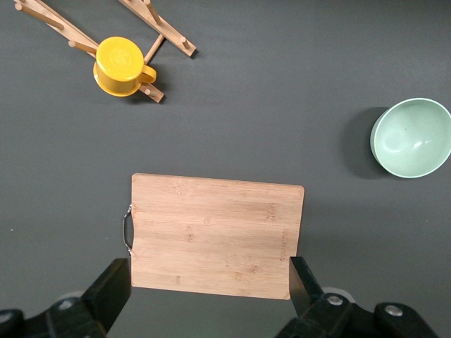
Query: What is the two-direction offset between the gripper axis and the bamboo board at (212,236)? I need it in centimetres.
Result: Move the gripper 2.0 cm to the left and 9.7 cm down.
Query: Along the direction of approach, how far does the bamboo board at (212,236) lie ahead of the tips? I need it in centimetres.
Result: About 36.7 cm along the axis.
